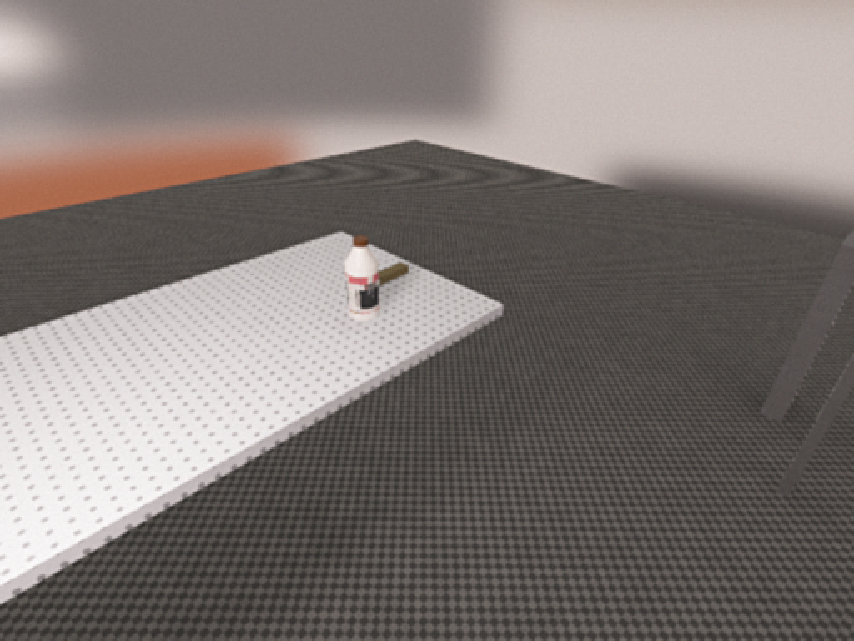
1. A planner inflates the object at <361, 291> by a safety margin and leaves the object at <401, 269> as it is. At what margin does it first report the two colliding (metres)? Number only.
0.076
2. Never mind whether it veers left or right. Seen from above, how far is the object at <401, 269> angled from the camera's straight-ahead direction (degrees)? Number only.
42
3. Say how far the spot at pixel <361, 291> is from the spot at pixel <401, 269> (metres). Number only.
0.221
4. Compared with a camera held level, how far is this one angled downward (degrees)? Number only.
31
